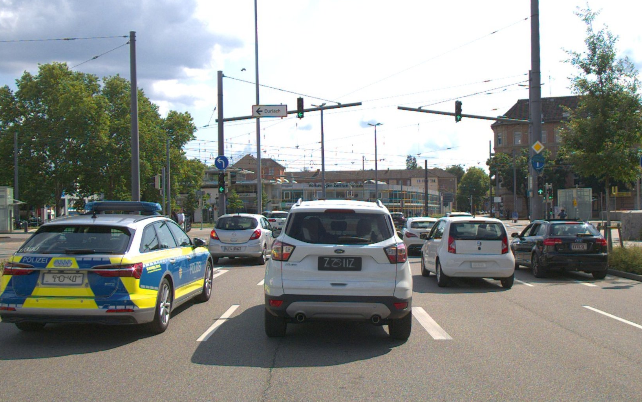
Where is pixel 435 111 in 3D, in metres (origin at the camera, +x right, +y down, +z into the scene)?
(5.01, -3.75, 27.78)

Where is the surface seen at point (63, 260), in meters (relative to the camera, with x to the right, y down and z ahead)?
(-2.83, 0.62, 6.99)

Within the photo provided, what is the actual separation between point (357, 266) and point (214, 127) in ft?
67.9

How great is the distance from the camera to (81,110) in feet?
247

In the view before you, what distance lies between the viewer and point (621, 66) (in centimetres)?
1945

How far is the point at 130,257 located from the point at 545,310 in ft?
22.2

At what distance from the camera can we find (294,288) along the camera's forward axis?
7001 mm

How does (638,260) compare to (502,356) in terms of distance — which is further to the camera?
(638,260)

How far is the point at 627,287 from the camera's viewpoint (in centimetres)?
1349

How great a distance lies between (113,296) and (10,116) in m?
82.2

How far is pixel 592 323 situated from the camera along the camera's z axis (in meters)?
9.09

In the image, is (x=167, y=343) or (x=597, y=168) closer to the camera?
(x=167, y=343)

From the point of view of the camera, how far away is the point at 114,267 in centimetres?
708

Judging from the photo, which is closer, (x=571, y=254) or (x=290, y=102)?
(x=571, y=254)

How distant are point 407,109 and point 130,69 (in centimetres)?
1209

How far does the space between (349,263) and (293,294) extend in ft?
2.28

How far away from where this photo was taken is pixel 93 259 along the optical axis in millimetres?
7018

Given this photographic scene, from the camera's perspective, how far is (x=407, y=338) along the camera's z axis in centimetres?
756

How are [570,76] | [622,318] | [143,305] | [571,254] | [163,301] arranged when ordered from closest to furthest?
[143,305], [163,301], [622,318], [571,254], [570,76]

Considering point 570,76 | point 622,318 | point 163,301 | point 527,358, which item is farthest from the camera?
point 570,76

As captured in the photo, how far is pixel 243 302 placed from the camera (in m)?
10.8

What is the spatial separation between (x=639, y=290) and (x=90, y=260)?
11.0 metres

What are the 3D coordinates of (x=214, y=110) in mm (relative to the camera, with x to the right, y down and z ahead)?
(-4488, -3642, 26961)
